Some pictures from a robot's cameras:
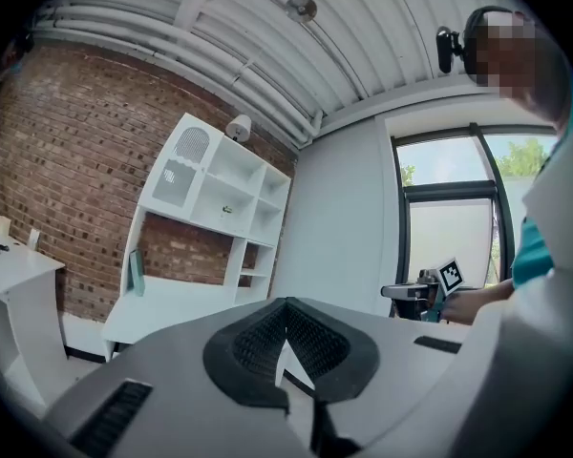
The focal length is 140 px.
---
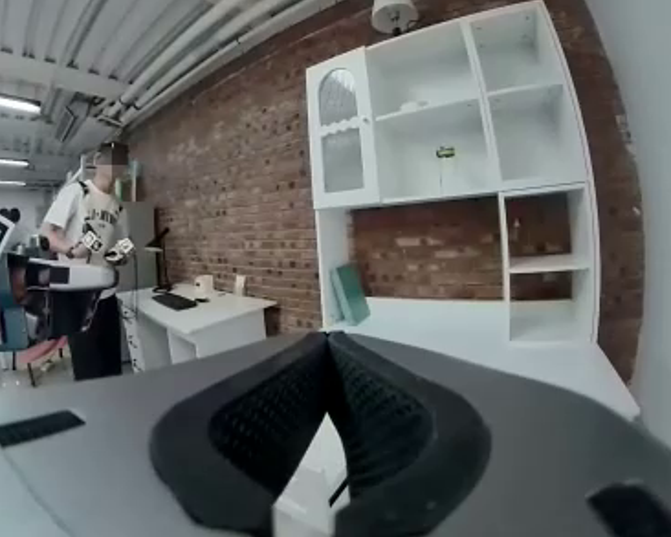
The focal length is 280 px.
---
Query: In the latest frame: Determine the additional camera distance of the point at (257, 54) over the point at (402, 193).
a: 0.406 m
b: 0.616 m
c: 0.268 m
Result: a: 0.406 m
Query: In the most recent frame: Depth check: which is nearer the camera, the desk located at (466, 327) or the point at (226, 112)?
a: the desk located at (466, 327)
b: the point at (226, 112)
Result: a: the desk located at (466, 327)
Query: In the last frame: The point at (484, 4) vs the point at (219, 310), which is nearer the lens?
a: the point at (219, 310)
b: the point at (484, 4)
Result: b: the point at (484, 4)
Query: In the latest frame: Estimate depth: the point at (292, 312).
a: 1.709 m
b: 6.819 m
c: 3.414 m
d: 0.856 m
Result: a: 1.709 m
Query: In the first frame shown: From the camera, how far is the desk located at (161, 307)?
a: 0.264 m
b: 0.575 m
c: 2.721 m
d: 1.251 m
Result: b: 0.575 m
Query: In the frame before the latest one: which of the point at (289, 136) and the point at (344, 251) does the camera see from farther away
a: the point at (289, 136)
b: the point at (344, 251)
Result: a: the point at (289, 136)
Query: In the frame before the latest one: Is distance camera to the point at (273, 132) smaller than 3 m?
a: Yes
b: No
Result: a: Yes
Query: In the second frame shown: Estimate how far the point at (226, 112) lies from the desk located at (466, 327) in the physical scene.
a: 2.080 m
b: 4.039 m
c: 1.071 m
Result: a: 2.080 m
